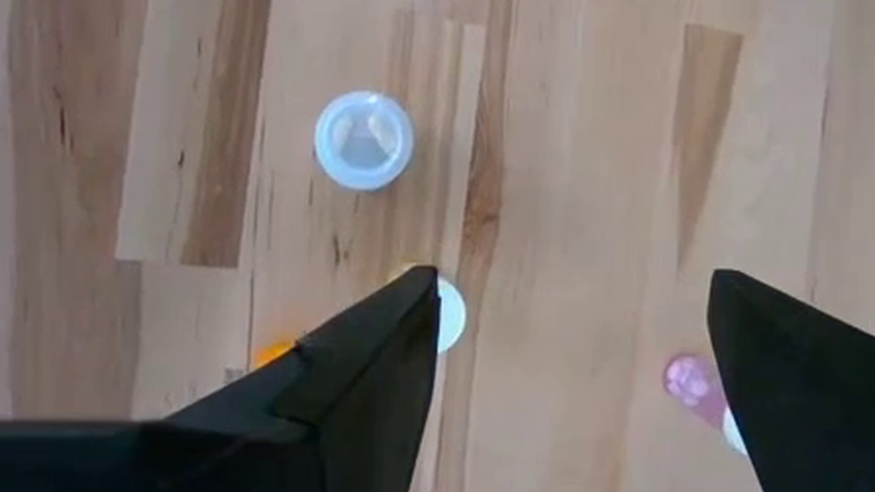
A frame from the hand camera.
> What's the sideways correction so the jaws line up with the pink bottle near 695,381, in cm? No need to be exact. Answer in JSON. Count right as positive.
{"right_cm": 7}
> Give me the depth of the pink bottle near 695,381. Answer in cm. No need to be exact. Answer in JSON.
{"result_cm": 30}
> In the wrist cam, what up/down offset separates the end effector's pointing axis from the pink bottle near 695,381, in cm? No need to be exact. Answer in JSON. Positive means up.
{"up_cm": -13}
